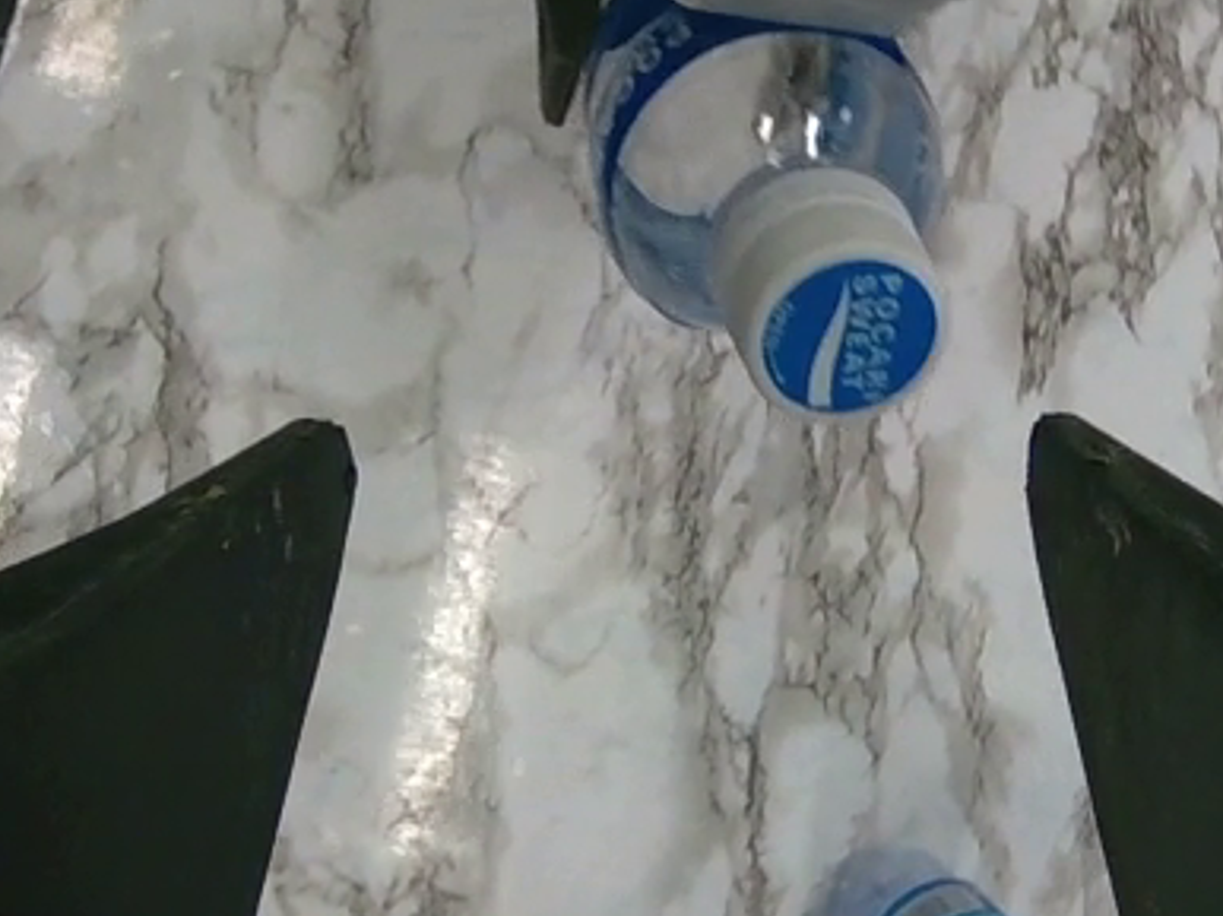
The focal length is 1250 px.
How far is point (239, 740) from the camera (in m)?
0.117
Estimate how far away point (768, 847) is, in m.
0.467
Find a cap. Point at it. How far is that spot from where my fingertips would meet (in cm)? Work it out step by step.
Where the fingertips would meet: at (683, 450), depth ≈ 14.9 cm
Cap: at (828, 293), depth ≈ 16.4 cm
Forward = object depth - fingertip depth = 16.4 - 14.9 = 1.5 cm
Right of the fingertips ≈ 1.9 cm
Down from the fingertips ≈ -1.9 cm
Straight-line distance = sqrt(forward^2 + right^2 + down^2) = sqrt(1.5^2 + 1.9^2 + (-1.9)^2) = 3.1 cm
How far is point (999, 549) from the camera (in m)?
0.490
